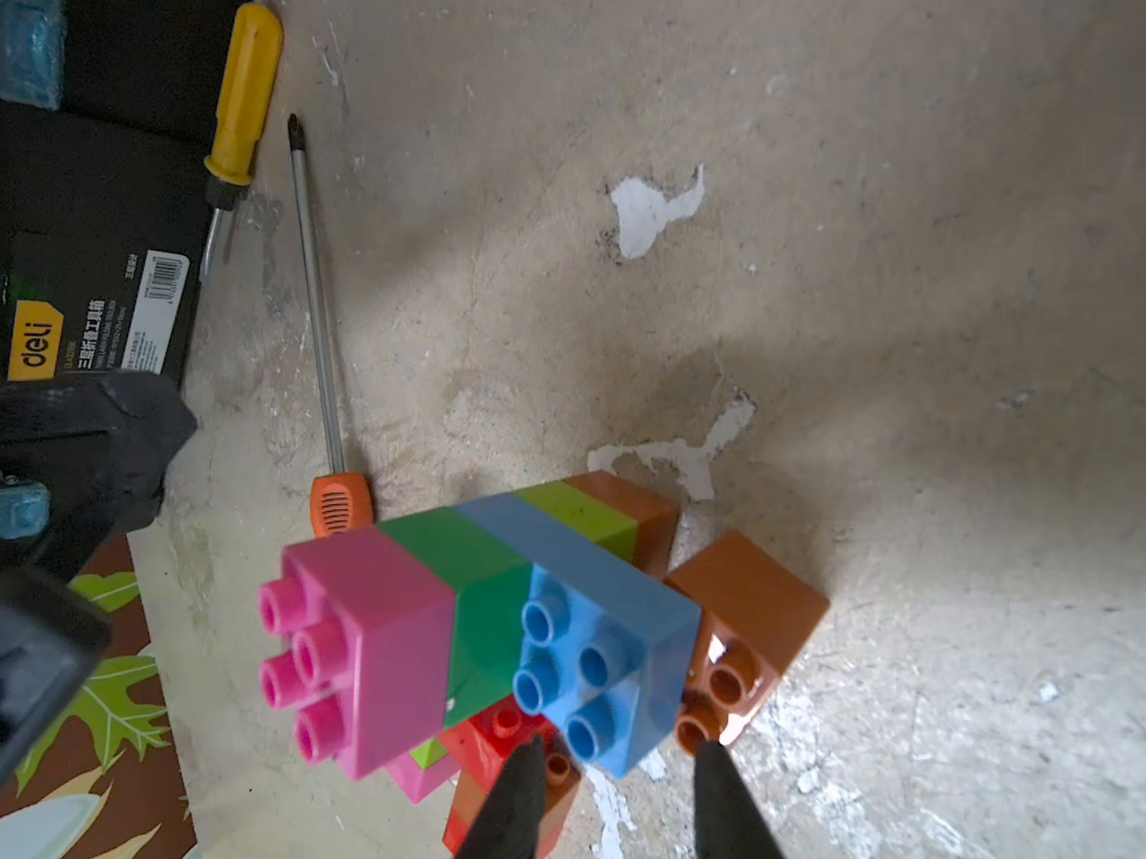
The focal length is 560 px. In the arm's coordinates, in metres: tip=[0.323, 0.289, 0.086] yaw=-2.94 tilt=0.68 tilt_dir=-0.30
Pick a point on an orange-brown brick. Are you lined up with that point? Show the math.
Orange-brown brick: pixel (763, 608)
Spot straight below the gripper: (687, 703)
Offset right in the picture ≈ 0.005 m
Offset up in the picture ≈ 0.011 m
Picture right, in the arm's axes = (cos(yaw), sin(yaw)) = (cos(-2.94), sin(-2.94)) = (-0.980, -0.200)
Picture up, in the arm's axes = (-sin(yaw), cos(yaw)) = (0.200, -0.980)
Move = offset right × picture right + offset up × picture up = 0.005 × (-0.980, -0.200) + 0.011 × (0.200, -0.980) = (-0.003, -0.012) m
Goal = tip + move = (0.323, 0.289) + (-0.003, -0.012) = (0.320, 0.277) m
Length of the move = √((-0.003)² + (-0.012)²) = 0.012 m
Lined up (within 0.02 m)? 0.012 < 0.02, so yes
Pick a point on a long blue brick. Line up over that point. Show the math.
Long blue brick: pixel (612, 629)
Spot straight below the gripper: (687, 703)
Offset right in the picture ≈ -0.010 m
Offset up in the picture ≈ 0.016 m
Picture right, in the arm's axes = (cos(yaw), sin(yaw)) = (cos(-2.94), sin(-2.94)) = (-0.980, -0.200)
Picture up, in the arm's axes = (-sin(yaw), cos(yaw)) = (0.200, -0.980)
Move = offset right × picture right + offset up × picture up = -0.010 × (-0.980, -0.200) + 0.016 × (0.200, -0.980) = (0.013, -0.014) m
Goal = tip + move = (0.323, 0.289) + (0.013, -0.014) = (0.336, 0.275) m
Length of the move = √(0.013² + (-0.014)²) = 0.019 m
Lined up already (within 0.02 m)? 0.019 < 0.02, so yes
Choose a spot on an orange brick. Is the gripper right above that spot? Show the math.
Orange brick: pixel (612, 489)
Spot straight below the gripper: (687, 703)
Offset right in the picture ≈ -0.046 m
Offset up in the picture ≈ 0.029 m
Picture right, in the arm's axes = (cos(yaw), sin(yaw)) = (cos(-2.94), sin(-2.94)) = (-0.980, -0.200)
Picture up, in the arm's axes = (-sin(yaw), cos(yaw)) = (0.200, -0.980)
Move = offset right × picture right + offset up × picture up = -0.046 × (-0.980, -0.200) + 0.029 × (0.200, -0.980) = (0.051, -0.019) m
Goal = tip + move = (0.323, 0.289) + (0.051, -0.019) = (0.374, 0.270) m
Length of the move = √(0.051² + (-0.019)²) = 0.054 m
Lined up (within 0.02 m)? 0.054 ≥ 0.02, so no
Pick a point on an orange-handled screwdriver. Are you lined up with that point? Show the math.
Orange-handled screwdriver: pixel (340, 496)
Spot straight below the gripper: (687, 703)
Offset right in the picture ≈ -0.187 m
Offset up in the picture ≈ 0.009 m
Picture right, in the arm's axes = (cos(yaw), sin(yaw)) = (cos(-2.94), sin(-2.94)) = (-0.980, -0.200)
Picture up, in the arm's axes = (-sin(yaw), cos(yaw)) = (0.200, -0.980)
Move = offset right × picture right + offset up × picture up = -0.187 × (-0.980, -0.200) + 0.009 × (0.200, -0.980) = (0.185, 0.029) m
Goal = tip + move = (0.323, 0.289) + (0.185, 0.029) = (0.508, 0.318) m
Length of the move = √(0.185² + 0.029²) = 0.187 m
Lined up (within 0.02 m)? 0.187 ≥ 0.02, so no
